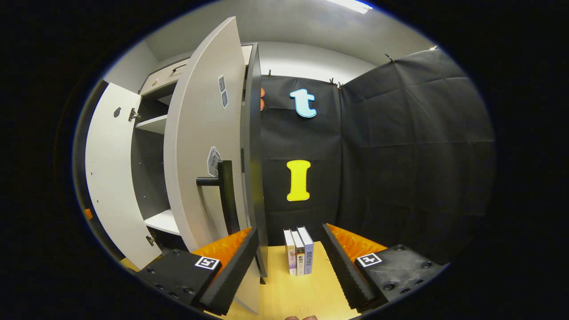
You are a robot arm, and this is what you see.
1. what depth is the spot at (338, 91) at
110.7 centimeters, roughly.
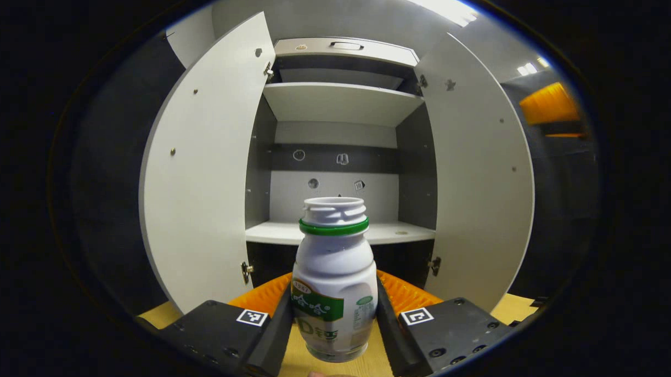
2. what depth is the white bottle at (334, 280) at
8.1 centimeters, roughly.
